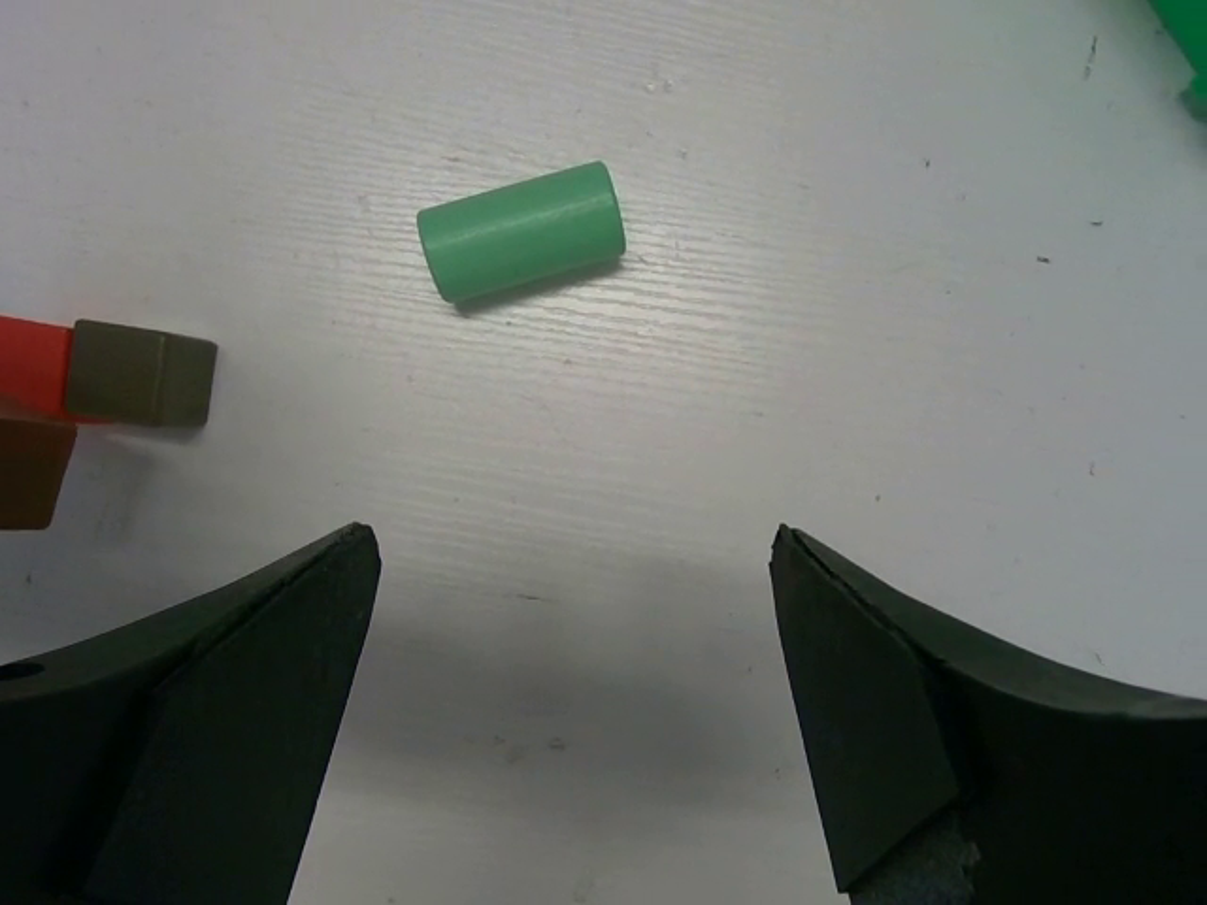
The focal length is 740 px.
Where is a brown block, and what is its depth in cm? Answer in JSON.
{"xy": [34, 444], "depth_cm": 18.7}
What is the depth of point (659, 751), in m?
0.26
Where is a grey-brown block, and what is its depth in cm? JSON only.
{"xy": [132, 376], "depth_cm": 21.8}
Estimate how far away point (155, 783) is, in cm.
7.8
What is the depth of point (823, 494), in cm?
25.1
